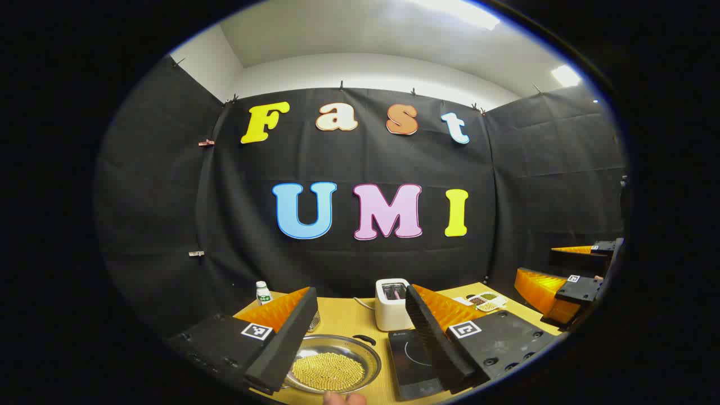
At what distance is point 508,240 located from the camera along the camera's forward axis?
784 millimetres

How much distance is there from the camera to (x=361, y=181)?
915mm

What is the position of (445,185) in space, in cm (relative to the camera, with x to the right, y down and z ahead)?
(48.2, -13.2, 91.9)

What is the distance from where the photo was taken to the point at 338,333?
474mm

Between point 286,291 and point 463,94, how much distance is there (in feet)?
6.523

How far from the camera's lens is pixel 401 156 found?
3.048ft

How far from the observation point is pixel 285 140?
0.913 metres

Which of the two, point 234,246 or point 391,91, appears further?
point 391,91

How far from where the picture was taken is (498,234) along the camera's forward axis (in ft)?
2.861

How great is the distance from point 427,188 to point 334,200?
499 mm

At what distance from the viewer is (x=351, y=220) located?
2.957ft

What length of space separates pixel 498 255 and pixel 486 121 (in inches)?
41.23

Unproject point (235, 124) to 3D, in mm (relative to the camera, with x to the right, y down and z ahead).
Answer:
(-846, -638, 893)

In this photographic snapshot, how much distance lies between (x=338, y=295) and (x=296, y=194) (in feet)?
2.167

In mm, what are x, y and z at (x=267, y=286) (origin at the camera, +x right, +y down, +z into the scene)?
(-512, 507, 820)

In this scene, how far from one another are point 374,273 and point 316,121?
3.363ft

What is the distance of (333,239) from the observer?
892 mm

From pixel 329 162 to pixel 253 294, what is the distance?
96.6cm

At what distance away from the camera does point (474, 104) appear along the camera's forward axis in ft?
3.184
